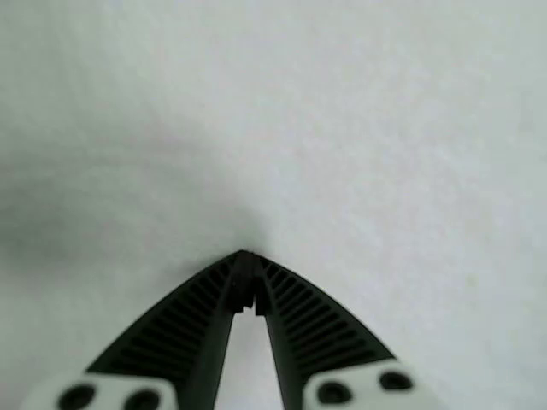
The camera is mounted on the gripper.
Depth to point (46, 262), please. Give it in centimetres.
approximately 13.6 cm
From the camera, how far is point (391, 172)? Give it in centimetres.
approximately 13.8 cm
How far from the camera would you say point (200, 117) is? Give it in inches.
approximately 4.7 in
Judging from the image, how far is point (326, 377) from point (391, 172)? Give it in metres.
approximately 0.084 m
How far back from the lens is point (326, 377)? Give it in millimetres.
approximately 73 mm
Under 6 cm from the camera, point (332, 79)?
no
